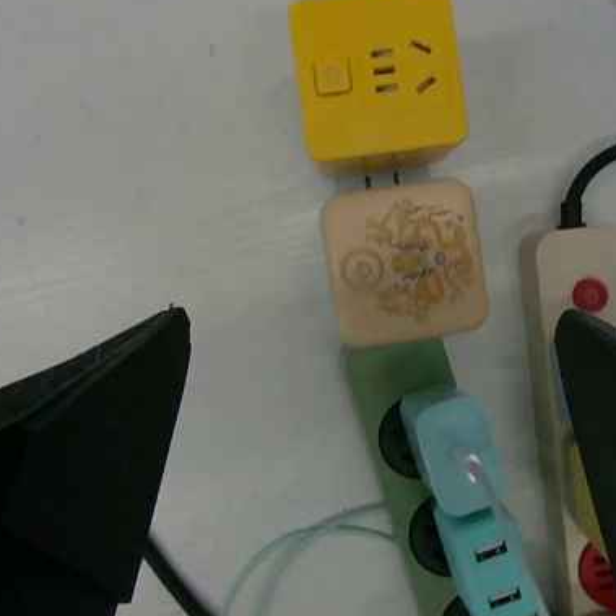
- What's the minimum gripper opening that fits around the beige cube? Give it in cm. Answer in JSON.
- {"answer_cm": 5.4}
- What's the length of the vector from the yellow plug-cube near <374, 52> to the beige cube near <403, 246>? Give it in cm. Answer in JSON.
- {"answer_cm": 7.0}
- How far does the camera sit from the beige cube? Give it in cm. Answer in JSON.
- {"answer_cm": 22.8}
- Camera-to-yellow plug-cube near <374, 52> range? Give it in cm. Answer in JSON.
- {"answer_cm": 22.7}
